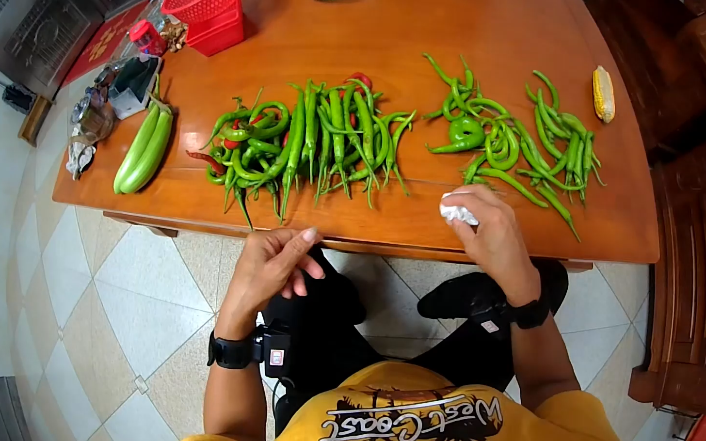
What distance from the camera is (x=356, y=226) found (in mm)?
381

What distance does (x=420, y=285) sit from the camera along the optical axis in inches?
34.94

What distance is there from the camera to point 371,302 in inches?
34.33

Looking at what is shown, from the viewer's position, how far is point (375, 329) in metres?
0.861

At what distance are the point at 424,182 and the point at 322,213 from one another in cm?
14.0

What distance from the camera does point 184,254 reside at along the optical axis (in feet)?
3.205

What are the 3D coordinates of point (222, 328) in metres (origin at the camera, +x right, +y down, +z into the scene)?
(-0.135, 0.109, 0.272)

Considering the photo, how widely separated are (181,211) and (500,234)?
44.4 centimetres

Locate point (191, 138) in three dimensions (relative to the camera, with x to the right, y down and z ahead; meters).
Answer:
(-0.277, -0.139, 0.445)

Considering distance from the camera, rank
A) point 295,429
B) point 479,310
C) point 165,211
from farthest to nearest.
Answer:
point 165,211
point 479,310
point 295,429

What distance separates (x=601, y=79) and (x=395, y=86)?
1.365 ft

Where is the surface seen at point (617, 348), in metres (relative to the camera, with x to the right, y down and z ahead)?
(1.087, 0.539, 0.783)

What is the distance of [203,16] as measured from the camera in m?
0.411

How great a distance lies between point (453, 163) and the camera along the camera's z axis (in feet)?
1.278

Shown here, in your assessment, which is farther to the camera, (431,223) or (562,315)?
(562,315)

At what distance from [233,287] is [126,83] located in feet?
1.704

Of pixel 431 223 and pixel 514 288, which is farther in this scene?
pixel 431 223

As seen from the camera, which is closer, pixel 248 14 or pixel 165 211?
pixel 165 211

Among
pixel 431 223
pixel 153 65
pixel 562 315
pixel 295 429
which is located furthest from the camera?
pixel 562 315

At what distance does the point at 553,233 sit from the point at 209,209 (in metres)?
0.502

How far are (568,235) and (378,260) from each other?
61.4 cm

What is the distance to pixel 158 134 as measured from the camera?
1.408 ft

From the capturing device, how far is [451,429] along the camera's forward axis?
0.197m
